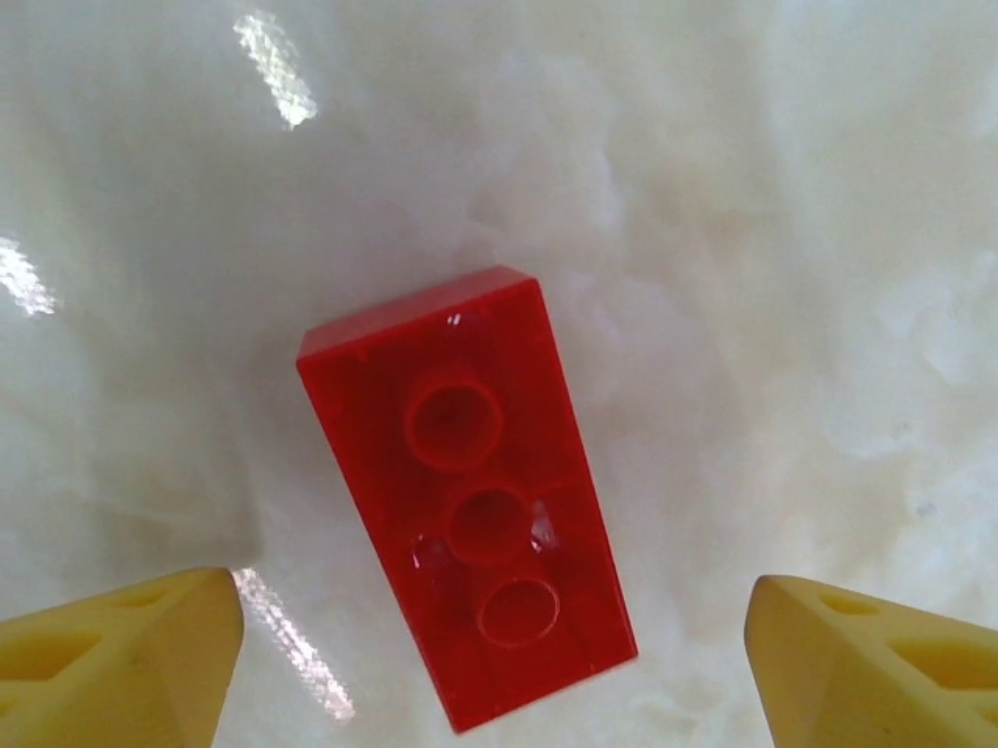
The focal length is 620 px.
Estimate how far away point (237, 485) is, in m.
0.099
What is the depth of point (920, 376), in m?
0.124
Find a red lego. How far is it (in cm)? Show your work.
Pixel: (438, 390)
Edges: (370, 537), (583, 452)
Size in the image = sqrt((583 - 370)^2 + (537 - 452)^2) = 229 px
True size ≈ 3.1 cm
Distance = focal length * true size / size in the image = 620 * 3.1 / 229 = 8.4 cm
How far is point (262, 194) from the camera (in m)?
0.088
